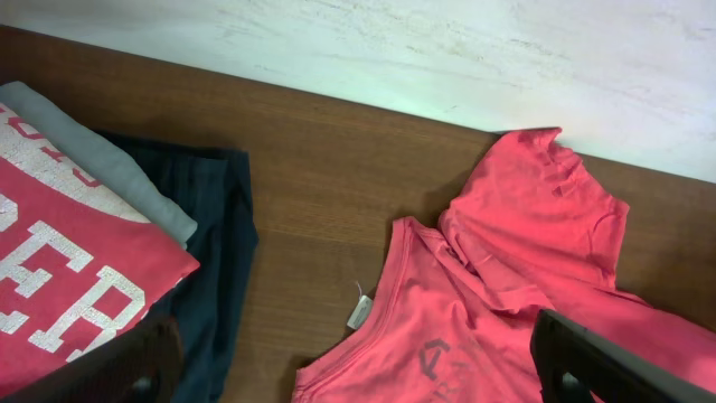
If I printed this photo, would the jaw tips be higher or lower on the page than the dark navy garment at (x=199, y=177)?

Lower

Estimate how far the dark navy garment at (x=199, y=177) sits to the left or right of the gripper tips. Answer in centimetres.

12.6 centimetres left

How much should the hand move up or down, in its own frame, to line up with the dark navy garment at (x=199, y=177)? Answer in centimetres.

3.6 centimetres down

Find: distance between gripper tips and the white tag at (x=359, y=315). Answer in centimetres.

26.0 centimetres

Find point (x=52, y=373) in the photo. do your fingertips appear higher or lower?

Higher

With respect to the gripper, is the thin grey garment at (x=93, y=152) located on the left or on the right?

Left

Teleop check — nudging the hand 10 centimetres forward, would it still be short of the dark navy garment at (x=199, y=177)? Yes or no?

Yes

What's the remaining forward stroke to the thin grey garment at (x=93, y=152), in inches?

6.5 inches

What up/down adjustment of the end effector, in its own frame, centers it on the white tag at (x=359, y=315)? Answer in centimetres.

17.5 centimetres down

